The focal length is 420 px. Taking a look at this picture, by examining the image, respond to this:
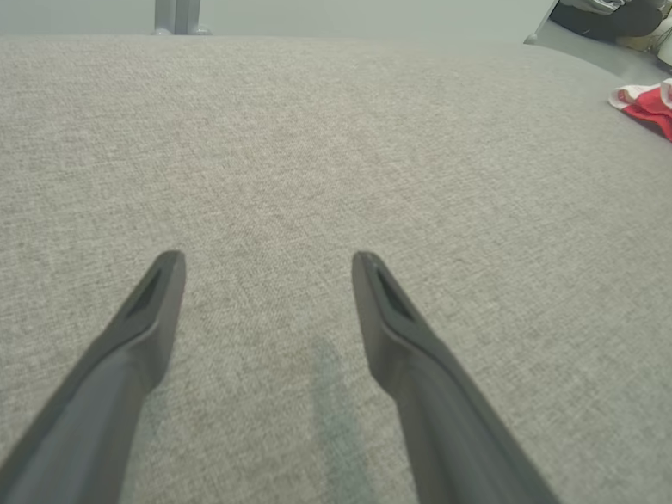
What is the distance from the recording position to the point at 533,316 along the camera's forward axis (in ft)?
0.529

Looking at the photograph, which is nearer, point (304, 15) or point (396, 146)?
point (396, 146)

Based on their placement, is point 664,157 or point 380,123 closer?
point 380,123

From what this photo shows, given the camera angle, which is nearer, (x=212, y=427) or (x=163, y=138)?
(x=212, y=427)

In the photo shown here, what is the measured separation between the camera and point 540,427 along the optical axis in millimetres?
131

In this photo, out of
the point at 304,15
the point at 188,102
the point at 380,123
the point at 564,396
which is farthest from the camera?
the point at 304,15

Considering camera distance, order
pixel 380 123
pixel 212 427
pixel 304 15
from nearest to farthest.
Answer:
pixel 212 427, pixel 380 123, pixel 304 15

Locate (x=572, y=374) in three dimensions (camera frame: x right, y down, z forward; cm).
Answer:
(7.6, 4.0, 15.0)

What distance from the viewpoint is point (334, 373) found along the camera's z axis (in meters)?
0.117

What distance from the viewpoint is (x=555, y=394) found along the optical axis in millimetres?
141

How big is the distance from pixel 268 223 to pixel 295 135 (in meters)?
0.061

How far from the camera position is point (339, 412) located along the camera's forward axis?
0.361 ft

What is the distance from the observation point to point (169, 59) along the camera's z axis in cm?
20.5

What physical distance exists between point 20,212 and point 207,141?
7.6 cm

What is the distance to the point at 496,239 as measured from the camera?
18.6 cm

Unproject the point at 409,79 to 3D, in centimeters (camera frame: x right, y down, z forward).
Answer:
(4.7, -11.1, 28.0)

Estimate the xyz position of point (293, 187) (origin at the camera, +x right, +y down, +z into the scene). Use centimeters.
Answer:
(-1.6, -2.5, 16.3)

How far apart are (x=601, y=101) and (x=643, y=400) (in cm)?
31.0

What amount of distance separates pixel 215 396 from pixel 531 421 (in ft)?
0.298

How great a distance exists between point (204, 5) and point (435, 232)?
1.767 feet

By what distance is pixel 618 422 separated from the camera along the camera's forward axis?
5.67 inches

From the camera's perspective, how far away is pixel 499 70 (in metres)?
0.357

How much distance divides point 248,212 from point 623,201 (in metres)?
0.212
